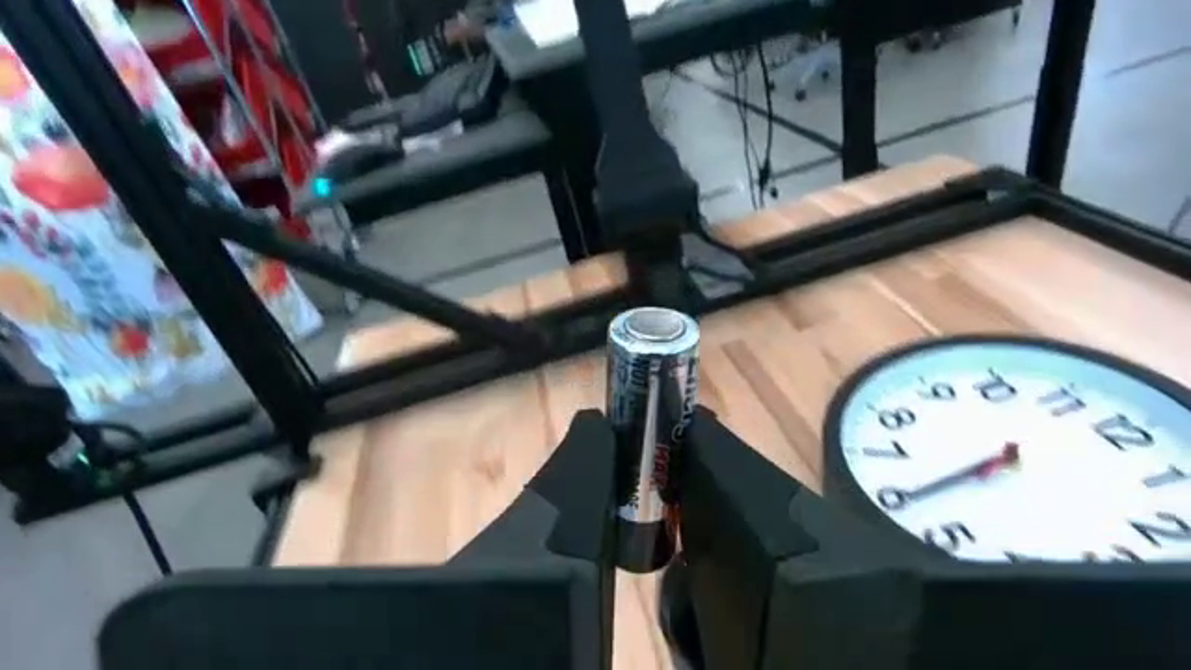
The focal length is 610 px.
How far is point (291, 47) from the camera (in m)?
3.231
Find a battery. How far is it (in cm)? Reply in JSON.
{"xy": [652, 332], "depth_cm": 9.7}
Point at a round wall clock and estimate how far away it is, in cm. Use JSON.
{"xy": [1007, 440], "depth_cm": 35.8}
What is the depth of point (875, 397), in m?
0.408
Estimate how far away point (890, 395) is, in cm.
41.1
